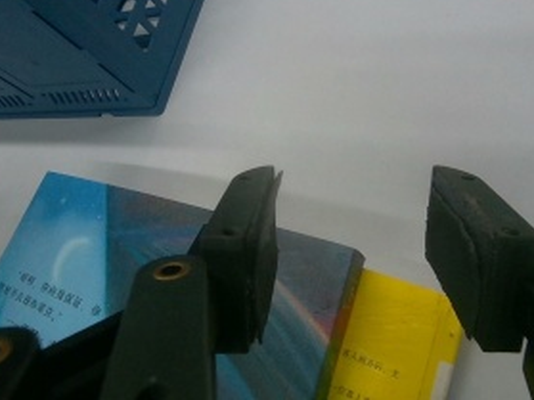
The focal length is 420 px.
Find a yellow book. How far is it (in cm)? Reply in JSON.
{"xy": [404, 330], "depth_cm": 13.7}
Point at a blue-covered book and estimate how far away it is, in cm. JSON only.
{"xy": [96, 228], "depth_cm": 17.5}
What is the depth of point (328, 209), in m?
0.181
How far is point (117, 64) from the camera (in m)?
0.211
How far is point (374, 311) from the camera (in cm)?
14.2
